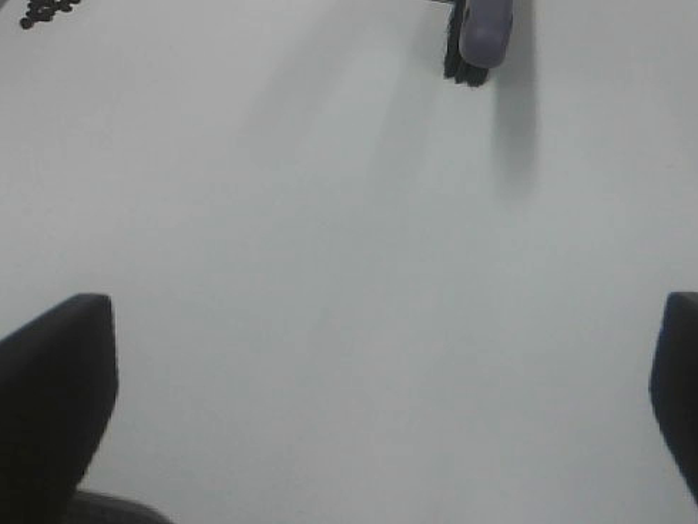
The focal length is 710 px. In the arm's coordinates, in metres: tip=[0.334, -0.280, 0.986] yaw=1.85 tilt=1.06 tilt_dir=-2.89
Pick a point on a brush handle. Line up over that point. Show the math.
Brush handle: pixel (489, 4)
Spot straight below the gripper: below the image
Offset right in the image ≈ 0.070 m
Offset up in the image ≈ 0.265 m
Image right, in the arm's axes = (cos(yaw), sin(yaw)) = (cos(1.85), sin(1.85)) = (-0.276, 0.961)
Image up, in the arm's axes = (-sin(yaw), cos(yaw)) = (-0.961, -0.276)
Move = offset right * image right + offset up * image up = 0.070 * (-0.276, 0.961) + 0.265 * (-0.961, -0.276) = (-0.274, -0.006) m
Target = tip + move = (0.334, -0.280) + (-0.274, -0.006) = (0.060, -0.286) m
Length of the move = sqrt((-0.274)^2 + (-0.006)^2) = 0.274 m
Lined up before the move (within 0.02 m)? 0.274 >= 0.02, so no
